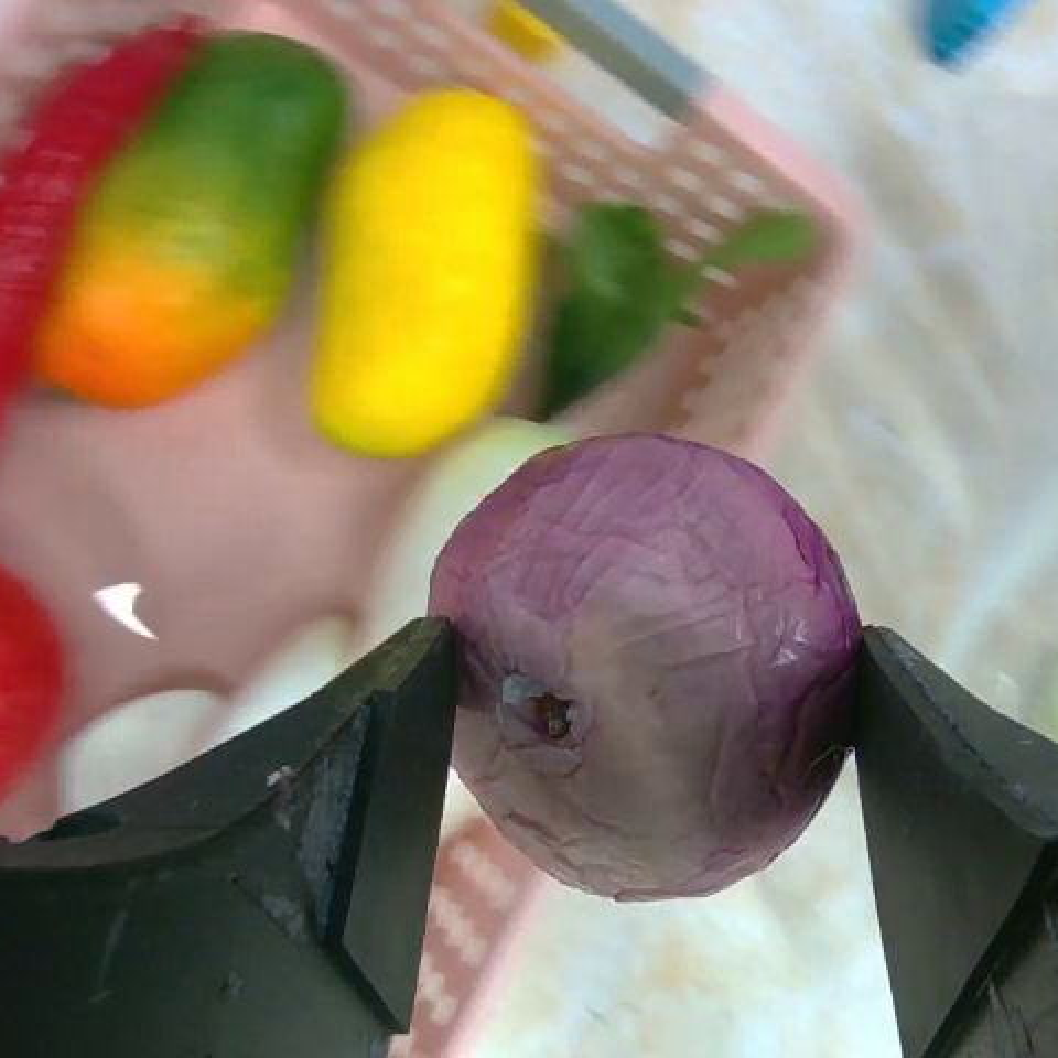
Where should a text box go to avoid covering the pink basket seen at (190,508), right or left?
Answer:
Right.
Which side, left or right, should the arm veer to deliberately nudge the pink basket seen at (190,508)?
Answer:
Left.
